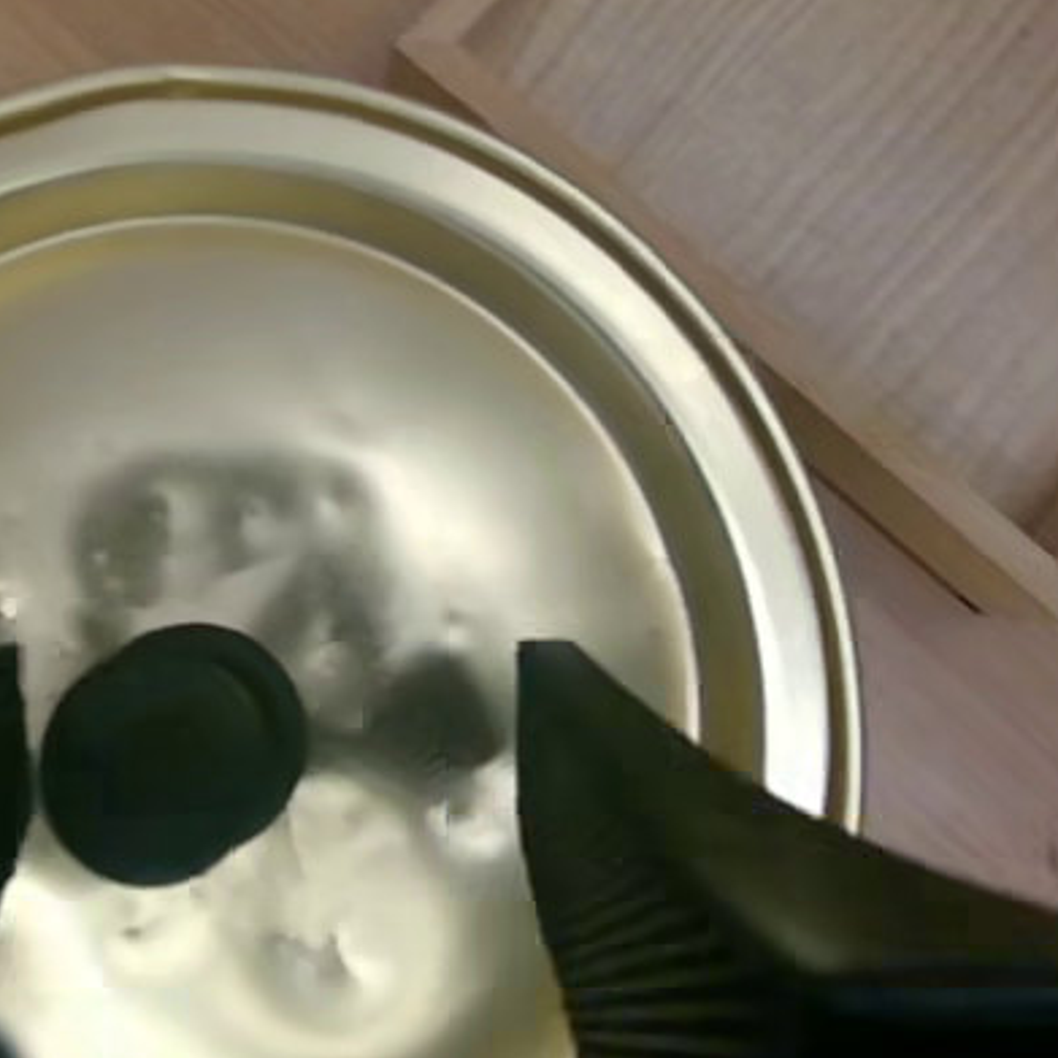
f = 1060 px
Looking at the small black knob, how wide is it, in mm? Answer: 31
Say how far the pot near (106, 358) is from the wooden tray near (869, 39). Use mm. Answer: 168
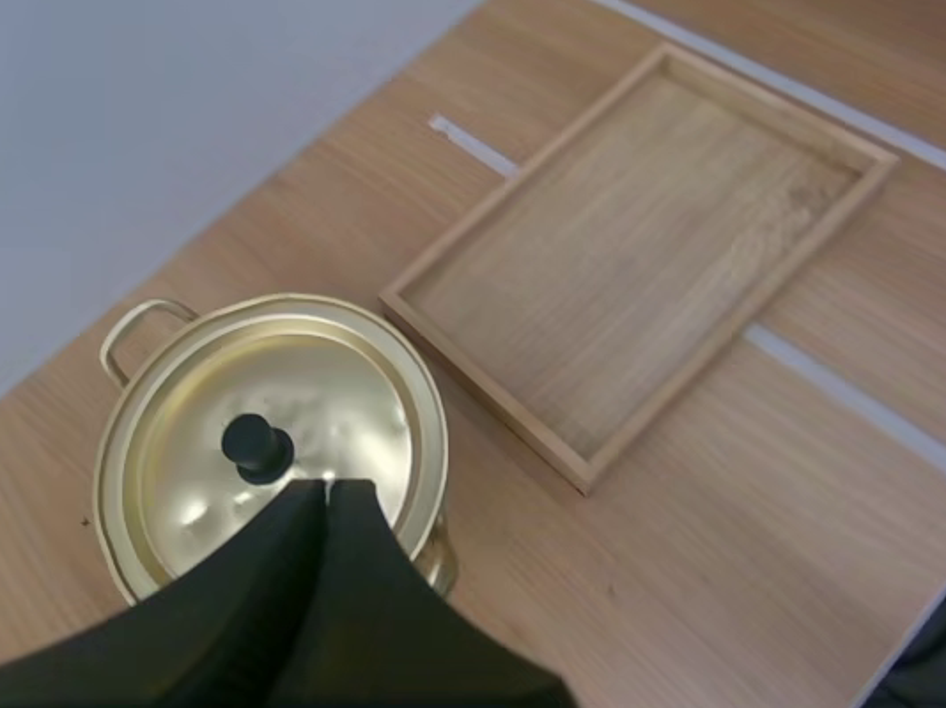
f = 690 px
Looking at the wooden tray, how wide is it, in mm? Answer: 159
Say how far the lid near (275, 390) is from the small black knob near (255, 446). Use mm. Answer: 45
